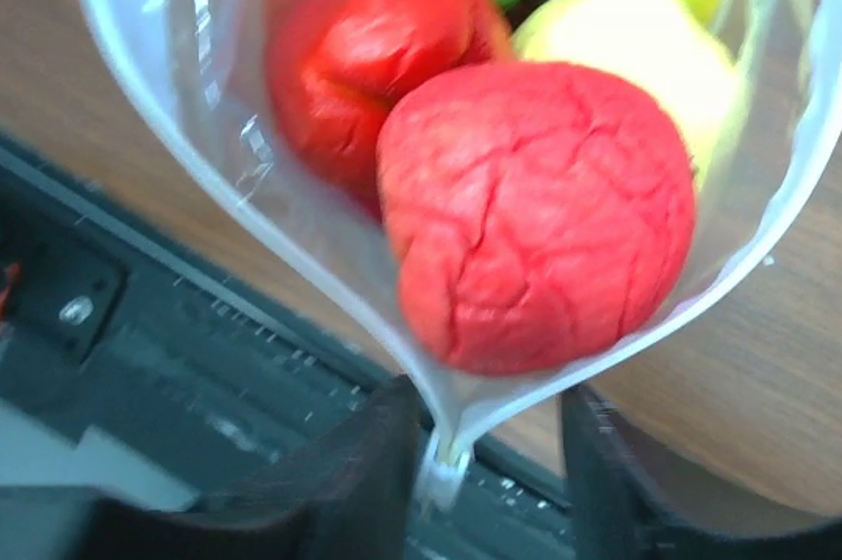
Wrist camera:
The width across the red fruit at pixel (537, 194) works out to 6 centimeters.
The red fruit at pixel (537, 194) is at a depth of 11 centimeters.
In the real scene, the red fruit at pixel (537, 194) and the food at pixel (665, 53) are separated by 8 centimeters, point to point.
